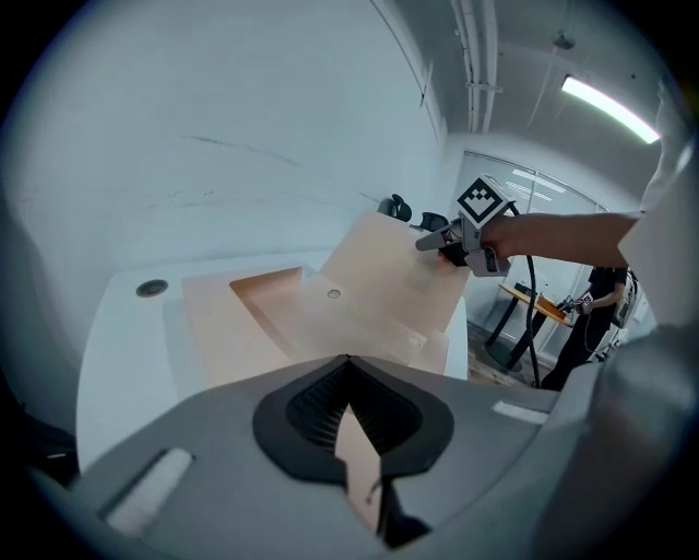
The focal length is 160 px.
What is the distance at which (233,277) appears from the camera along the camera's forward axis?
229mm

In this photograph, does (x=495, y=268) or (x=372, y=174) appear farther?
(x=372, y=174)

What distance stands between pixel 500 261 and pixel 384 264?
229mm

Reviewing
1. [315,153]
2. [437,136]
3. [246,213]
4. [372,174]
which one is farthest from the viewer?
[437,136]

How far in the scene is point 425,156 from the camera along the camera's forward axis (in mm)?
1456

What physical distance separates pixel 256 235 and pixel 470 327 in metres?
2.80

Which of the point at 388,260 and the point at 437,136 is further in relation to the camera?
the point at 437,136

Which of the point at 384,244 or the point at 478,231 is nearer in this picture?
the point at 478,231

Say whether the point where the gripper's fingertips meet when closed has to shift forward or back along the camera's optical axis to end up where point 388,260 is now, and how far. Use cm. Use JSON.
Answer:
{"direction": "forward", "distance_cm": 25.7}

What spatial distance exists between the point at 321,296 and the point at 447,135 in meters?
3.35

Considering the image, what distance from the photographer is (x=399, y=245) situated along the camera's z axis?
14.56 inches

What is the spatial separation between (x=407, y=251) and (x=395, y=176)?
1.02 metres

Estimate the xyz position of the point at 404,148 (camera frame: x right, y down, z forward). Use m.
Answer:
(0.423, -0.975, 1.044)

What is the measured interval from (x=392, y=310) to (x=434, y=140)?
2318 mm

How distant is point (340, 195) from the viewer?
0.72 m

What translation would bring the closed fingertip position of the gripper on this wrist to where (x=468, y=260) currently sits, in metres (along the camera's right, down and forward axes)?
(0.203, -0.079, 0.146)

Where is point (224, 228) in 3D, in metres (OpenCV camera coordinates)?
(-0.348, -0.132, 0.386)

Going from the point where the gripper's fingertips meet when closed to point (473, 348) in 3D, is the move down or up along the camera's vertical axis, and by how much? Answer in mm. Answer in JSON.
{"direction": "down", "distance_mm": 835}

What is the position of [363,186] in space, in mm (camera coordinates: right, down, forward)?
(74, -482, 828)

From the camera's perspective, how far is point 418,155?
1.31 metres

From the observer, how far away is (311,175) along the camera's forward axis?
0.55 metres

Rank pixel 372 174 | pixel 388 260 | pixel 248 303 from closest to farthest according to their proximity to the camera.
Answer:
pixel 248 303 < pixel 388 260 < pixel 372 174

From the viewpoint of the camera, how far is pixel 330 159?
0.59 metres

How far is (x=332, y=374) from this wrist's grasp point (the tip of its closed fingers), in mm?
31

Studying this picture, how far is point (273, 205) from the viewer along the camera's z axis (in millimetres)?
483

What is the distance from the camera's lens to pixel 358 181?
0.78 m

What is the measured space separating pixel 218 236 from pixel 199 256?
0.250 ft
